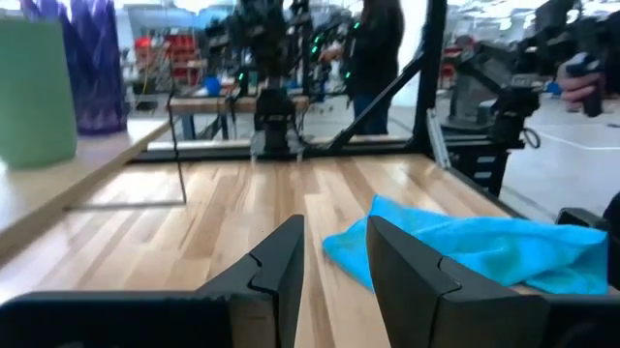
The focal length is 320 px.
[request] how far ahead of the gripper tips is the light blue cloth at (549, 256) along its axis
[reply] I'd say 0.203 m.
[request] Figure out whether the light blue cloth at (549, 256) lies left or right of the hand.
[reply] Pretty sure it's right.
